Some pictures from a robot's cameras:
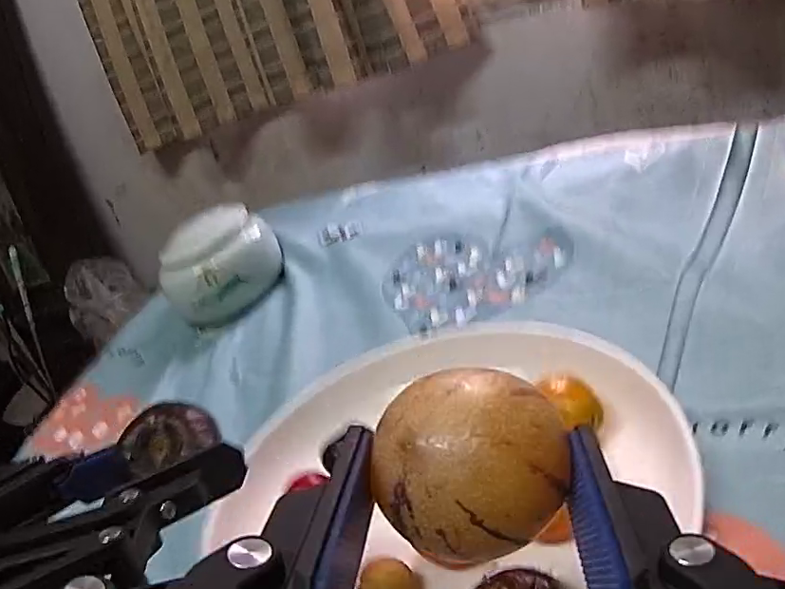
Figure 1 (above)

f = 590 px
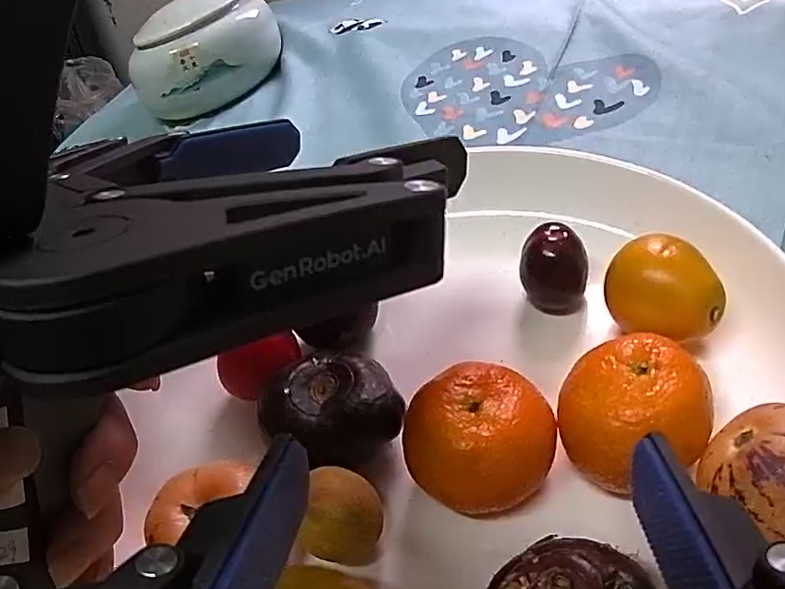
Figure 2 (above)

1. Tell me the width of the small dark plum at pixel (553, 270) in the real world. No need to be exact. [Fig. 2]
25 mm.
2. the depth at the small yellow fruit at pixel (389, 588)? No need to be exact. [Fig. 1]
236 mm.
